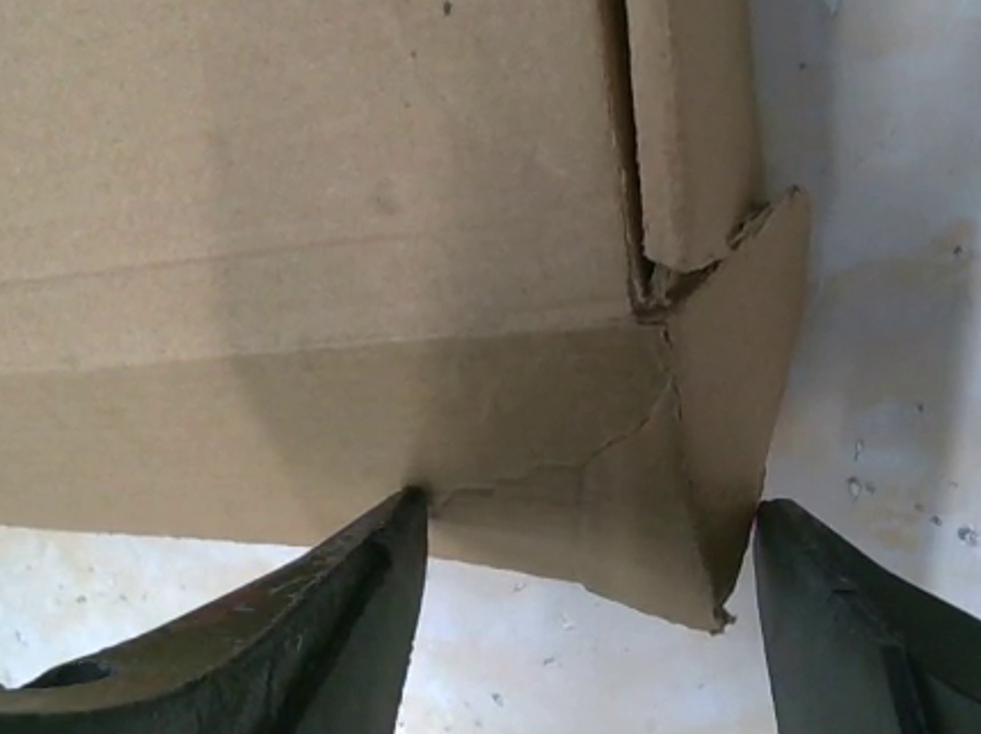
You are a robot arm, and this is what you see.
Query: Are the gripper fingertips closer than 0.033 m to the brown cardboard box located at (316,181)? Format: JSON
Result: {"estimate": false}
